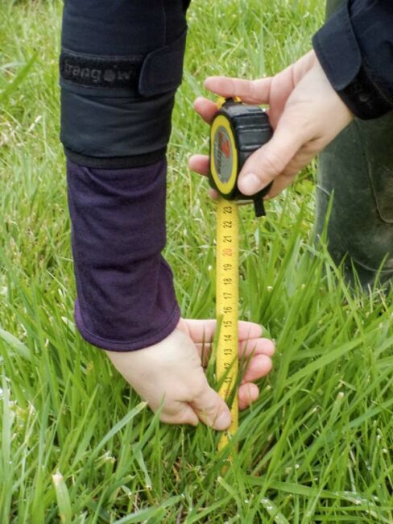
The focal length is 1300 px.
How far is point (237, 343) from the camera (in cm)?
97.9
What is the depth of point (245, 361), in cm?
99.7
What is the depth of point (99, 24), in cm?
82.2
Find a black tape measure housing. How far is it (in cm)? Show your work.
Location: (237, 147)
Edges: (233, 199), (240, 101)
Size in pixels = √((240 − 233)² + (199 − 101)²) = 98 px
Physical size ≈ 6.7 cm
Depth = focal length × physical size ÷ size in pixels = 1300 × 6.7 ÷ 98 = 88.9 cm
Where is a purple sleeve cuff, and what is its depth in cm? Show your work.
Location: (120, 256)
Edges: (112, 169), (130, 350)
Size in pixels = √((130 − 112)² + (350 − 169)²) = 182 px
Physical size ≈ 12.3 cm
Depth = focal length × physical size ÷ size in pixels = 1300 × 12.3 ÷ 182 = 87.9 cm
